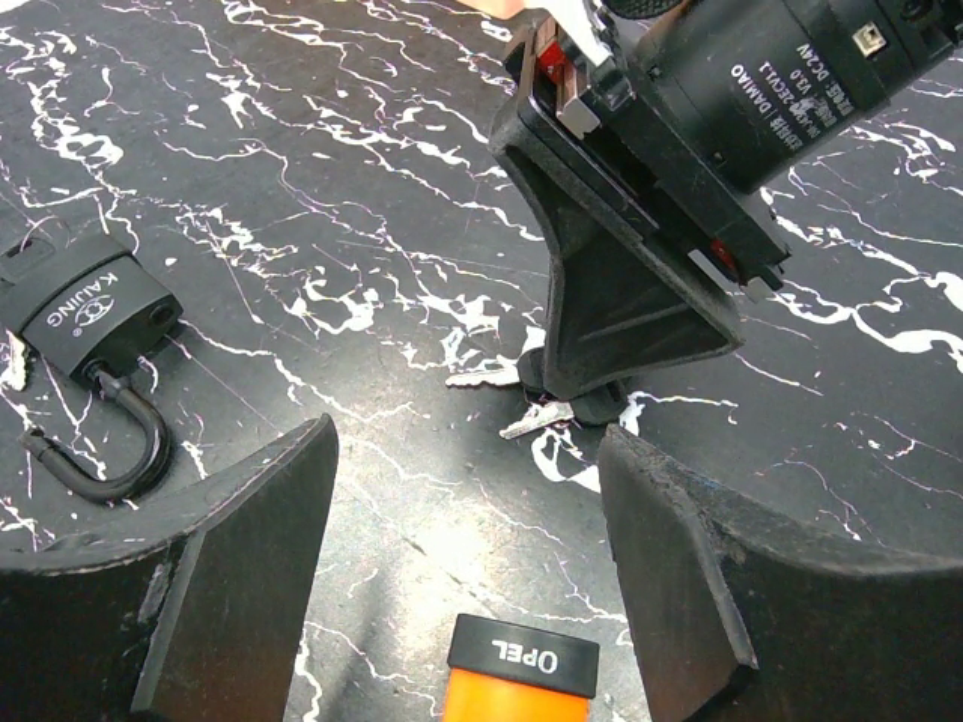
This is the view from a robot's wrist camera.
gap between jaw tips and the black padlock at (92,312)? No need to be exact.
18 centimeters
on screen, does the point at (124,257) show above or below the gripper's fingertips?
above
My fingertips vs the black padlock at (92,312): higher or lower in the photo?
lower
